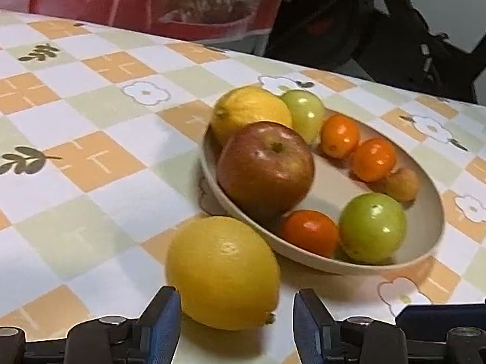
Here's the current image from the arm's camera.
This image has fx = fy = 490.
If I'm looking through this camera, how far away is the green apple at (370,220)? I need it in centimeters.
About 30.5 centimeters.
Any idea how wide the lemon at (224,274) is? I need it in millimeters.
It's about 57 millimeters across.
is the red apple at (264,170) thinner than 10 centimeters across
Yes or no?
yes
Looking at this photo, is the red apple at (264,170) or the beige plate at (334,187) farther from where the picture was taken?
The beige plate lies farther out.
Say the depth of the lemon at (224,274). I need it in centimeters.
The depth is 23.4 centimeters.
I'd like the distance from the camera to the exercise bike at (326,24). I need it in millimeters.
About 1444 millimeters.
